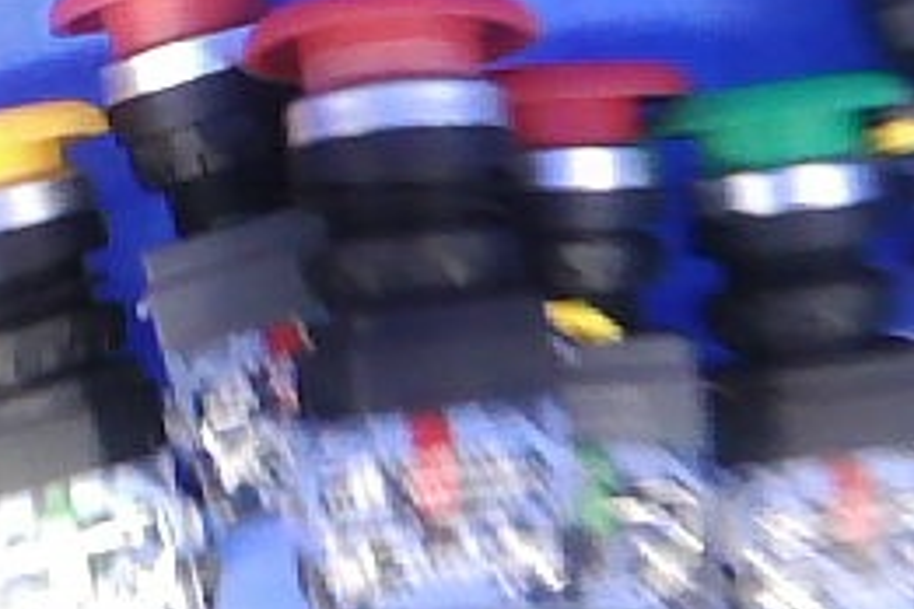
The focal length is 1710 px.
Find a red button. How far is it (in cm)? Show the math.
Location: (425, 29)
Edges: (248, 50), (537, 18)
Size in the image = sqrt((537 - 248)^2 + (50 - 18)^2) = 291 px
True size: about 3.7 cm
Distance = focal length * true size / size in the image = 1710 * 3.7 / 291 = 21.7 cm
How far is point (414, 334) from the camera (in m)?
0.205
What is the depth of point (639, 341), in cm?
23.3
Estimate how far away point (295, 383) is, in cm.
21.3
